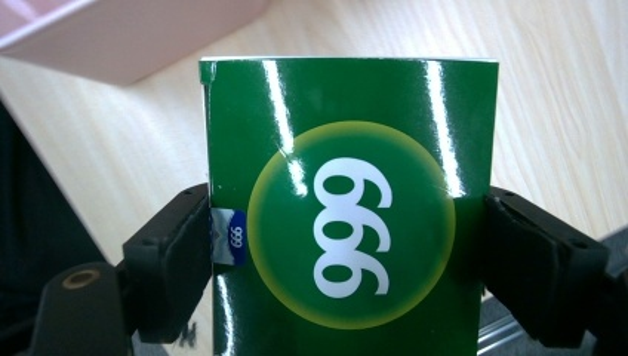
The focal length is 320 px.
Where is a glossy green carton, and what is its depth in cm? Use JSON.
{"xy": [350, 138], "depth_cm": 7.5}
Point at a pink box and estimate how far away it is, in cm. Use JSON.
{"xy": [105, 40], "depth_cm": 17.3}
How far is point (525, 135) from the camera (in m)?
0.297
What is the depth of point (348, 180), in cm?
7.6
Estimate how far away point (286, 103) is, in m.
0.074
